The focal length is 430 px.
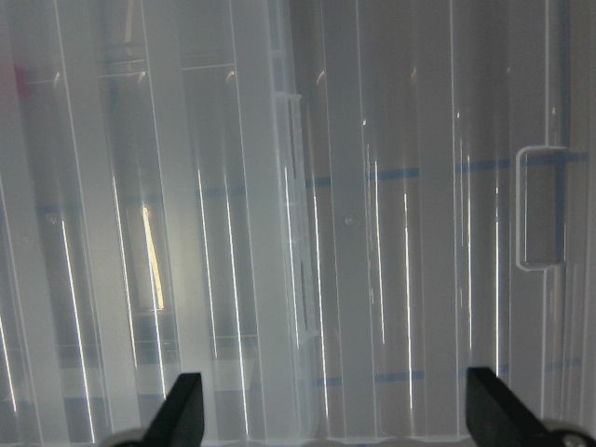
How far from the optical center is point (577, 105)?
1.525 feet

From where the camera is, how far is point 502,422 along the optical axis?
0.119 meters

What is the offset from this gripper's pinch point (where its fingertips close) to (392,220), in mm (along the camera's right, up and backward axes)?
(93, 61, -329)

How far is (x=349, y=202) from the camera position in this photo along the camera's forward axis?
48.8 centimetres

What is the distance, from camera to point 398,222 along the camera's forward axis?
0.490 meters

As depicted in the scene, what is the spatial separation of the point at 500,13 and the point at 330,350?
416 mm

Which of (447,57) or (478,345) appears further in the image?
(478,345)

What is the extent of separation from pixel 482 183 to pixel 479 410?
38.9cm

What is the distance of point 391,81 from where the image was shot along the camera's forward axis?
18.39 inches

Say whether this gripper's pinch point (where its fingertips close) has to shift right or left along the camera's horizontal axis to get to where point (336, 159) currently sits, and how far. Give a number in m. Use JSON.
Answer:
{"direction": "right", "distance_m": 0.029}

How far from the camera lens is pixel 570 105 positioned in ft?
1.526

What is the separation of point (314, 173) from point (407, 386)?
10.95 inches

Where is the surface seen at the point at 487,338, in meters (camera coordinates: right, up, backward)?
(0.220, -0.135, -0.507)

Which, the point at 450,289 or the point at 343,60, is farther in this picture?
the point at 450,289

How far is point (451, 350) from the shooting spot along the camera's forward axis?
0.511 metres

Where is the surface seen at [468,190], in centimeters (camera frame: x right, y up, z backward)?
(18.8, 3.7, -48.2)

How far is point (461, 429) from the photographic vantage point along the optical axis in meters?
0.525

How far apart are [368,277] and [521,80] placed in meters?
0.271

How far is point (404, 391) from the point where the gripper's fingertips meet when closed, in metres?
0.404

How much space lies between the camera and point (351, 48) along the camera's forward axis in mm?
463

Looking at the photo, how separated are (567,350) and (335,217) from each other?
1.034 feet

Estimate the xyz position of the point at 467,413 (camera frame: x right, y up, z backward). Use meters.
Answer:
(0.057, -0.065, -0.147)

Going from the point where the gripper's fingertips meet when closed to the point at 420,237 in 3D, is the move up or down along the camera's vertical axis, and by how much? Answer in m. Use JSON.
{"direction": "up", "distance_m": 0.041}

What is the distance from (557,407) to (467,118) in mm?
362
